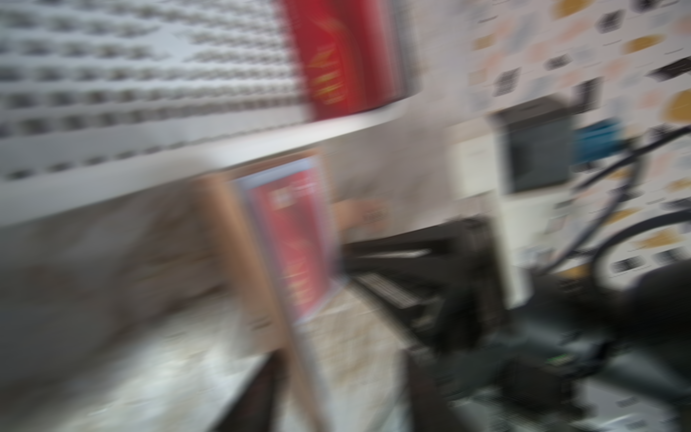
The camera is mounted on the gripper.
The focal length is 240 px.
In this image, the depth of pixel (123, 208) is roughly 99 mm.
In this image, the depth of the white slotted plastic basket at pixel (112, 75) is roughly 94 mm.
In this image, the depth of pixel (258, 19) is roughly 138 mm.
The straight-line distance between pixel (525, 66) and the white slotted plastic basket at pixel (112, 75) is 655 mm.
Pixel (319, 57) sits 148 mm from the camera.
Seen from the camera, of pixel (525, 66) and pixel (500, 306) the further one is pixel (525, 66).
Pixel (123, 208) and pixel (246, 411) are 89 mm apart.
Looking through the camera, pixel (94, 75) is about 91 mm away.
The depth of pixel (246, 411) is 65 mm.
